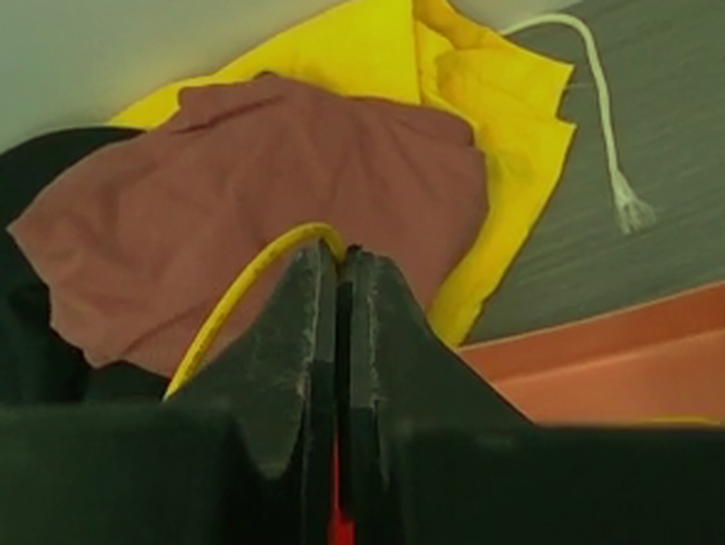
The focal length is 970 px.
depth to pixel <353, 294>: 0.126 m.
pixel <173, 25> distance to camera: 0.544 m.
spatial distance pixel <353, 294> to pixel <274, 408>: 0.040 m.
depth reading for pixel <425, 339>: 0.107 m.
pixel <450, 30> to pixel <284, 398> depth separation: 0.472 m.
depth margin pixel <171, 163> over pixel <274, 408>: 0.412 m.
